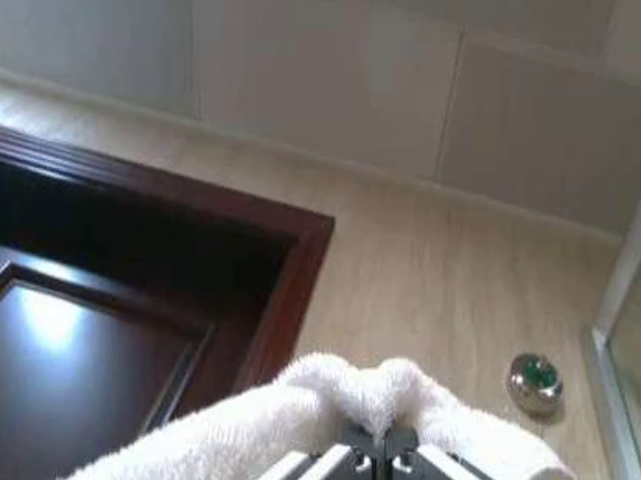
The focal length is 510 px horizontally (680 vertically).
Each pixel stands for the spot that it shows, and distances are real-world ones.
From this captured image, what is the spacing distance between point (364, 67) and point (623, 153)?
53.1 cm

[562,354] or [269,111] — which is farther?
[269,111]

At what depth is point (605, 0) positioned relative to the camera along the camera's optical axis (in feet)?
2.919

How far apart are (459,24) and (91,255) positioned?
0.785 m

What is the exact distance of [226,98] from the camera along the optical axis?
114.4 centimetres

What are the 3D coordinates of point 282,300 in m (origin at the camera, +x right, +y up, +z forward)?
(-0.059, -0.075, 0.823)

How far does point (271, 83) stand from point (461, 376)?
2.050 feet

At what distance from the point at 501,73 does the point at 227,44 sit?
0.565 metres

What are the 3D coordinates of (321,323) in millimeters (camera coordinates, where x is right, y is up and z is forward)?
(4, -101, 804)

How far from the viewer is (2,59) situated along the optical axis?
49.34 inches

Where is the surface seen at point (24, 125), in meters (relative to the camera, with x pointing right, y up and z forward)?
(-0.634, 0.184, 1.135)

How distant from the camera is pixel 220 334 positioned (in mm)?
898

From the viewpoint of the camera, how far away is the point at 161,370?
83.5 cm

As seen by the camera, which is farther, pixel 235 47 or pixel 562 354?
pixel 235 47

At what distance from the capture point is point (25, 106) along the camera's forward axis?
1.186 m

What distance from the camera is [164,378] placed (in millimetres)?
826

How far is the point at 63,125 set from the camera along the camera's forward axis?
1.145m

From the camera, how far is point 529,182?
40.91 inches

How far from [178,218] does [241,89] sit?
11.50 inches

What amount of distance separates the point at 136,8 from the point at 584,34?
90.6 centimetres
